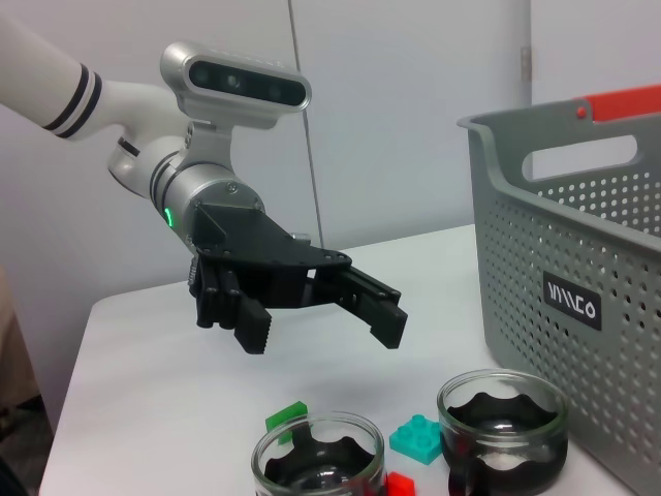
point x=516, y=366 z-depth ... 18 inches
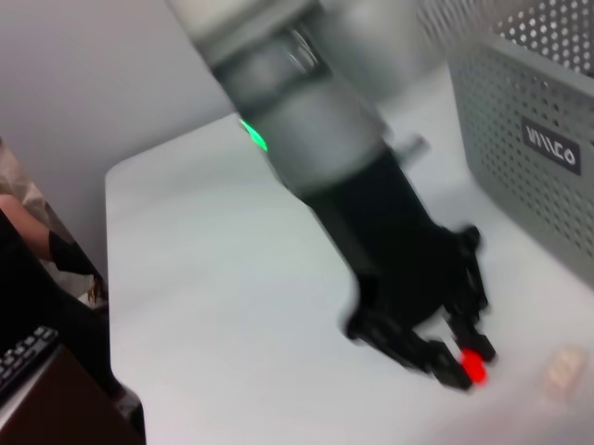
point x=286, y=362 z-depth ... 16 inches
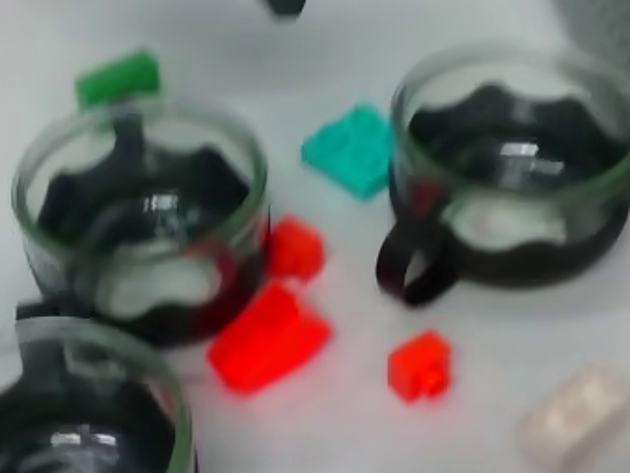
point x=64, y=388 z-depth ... 12 inches
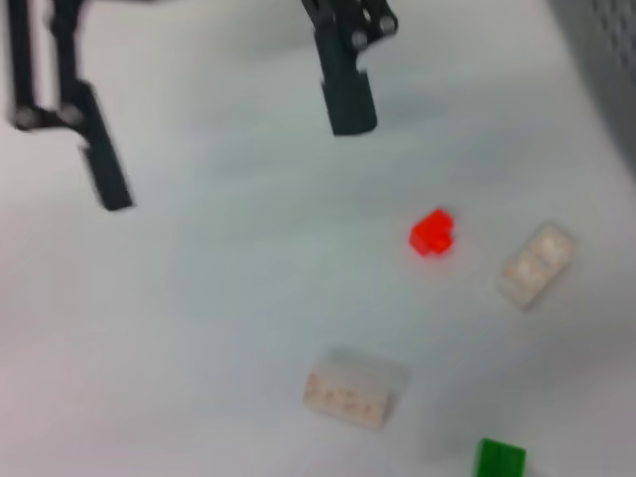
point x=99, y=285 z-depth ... 10 inches
